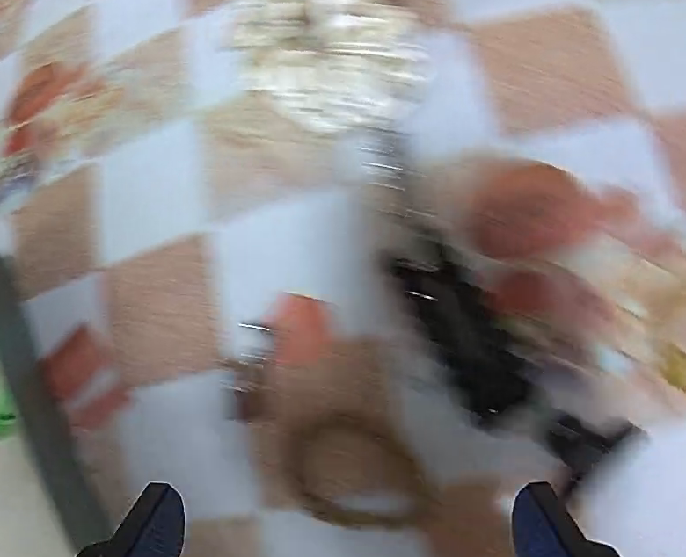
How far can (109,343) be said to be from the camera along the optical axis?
260 mm

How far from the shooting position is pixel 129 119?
28.3cm

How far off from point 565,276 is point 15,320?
27.6 cm

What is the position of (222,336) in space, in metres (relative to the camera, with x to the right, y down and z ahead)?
(-0.055, 0.026, 0.242)

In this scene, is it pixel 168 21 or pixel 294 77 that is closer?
pixel 294 77

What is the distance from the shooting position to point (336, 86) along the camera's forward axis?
0.752ft

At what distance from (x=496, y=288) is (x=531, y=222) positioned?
32 mm

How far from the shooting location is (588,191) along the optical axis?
0.210 metres

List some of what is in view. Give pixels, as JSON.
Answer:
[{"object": "brown bracelet", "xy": [309, 483]}]

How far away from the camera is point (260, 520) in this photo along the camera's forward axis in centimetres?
22.2

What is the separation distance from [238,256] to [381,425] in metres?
0.100

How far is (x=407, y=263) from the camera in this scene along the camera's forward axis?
0.220 m

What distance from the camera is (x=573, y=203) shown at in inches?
8.30

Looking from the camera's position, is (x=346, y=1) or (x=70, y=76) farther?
(x=70, y=76)

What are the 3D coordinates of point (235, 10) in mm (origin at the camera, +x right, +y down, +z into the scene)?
(-60, -154, 277)

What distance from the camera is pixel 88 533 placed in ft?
0.707

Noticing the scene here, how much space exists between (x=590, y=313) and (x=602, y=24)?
0.468ft
